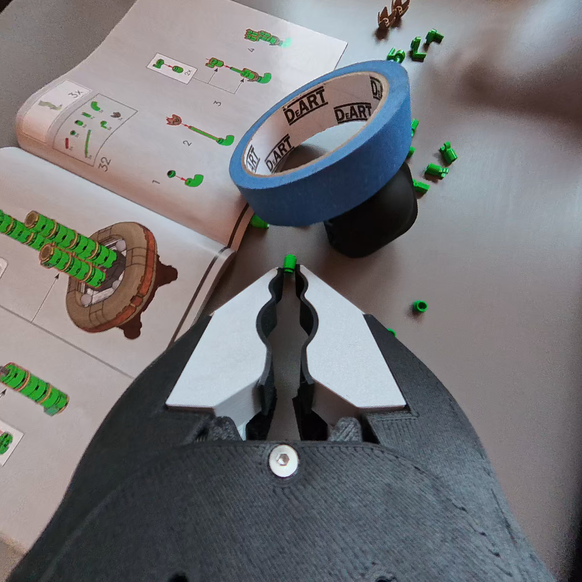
**Question:** Measure the straight-line distance from the surface at (41,546) to the surface at (423,552). (Unit: cm)
**Answer:** Around 6.5 cm.

**Question:** What is the Euclidean distance between the surface at (455,406) and the surface at (503,576) (cm)?
**Answer:** Around 3.2 cm.

**Question:** What's the additional depth of the surface at (455,406) compared with the surface at (423,552) (cm)?
**Answer:** Around 2.5 cm.

